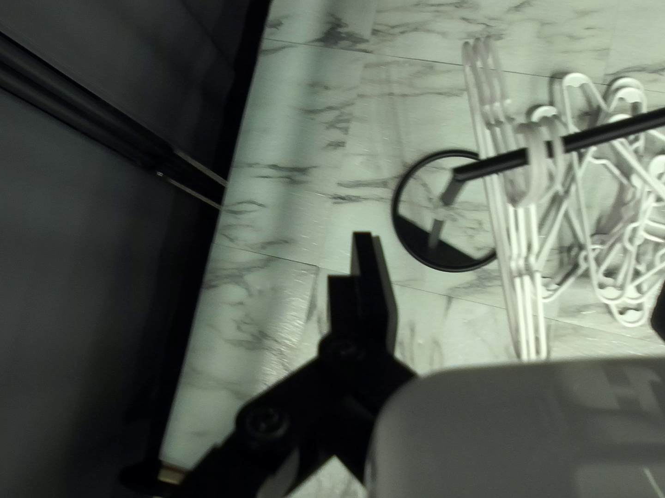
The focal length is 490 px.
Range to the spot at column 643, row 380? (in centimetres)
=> 8.2
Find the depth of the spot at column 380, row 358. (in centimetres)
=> 10.4
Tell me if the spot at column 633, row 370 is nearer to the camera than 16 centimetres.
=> Yes.
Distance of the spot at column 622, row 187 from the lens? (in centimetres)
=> 64.2
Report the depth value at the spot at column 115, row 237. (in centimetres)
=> 68.5
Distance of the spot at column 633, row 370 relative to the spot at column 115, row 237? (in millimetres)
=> 694
